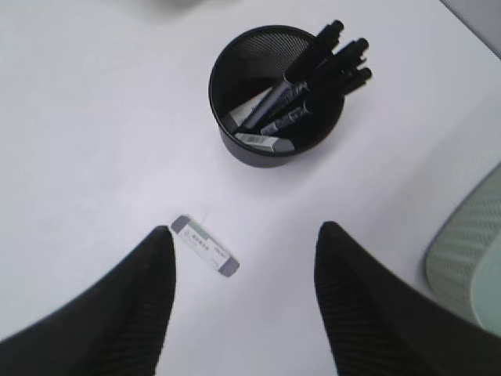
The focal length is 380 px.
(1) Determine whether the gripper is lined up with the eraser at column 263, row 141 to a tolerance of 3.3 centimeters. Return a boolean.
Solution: true
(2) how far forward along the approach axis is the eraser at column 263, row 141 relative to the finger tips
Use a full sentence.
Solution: The remaining forward travel before the fingers are even with the eraser at column 263, row 141 is 0.142 meters.
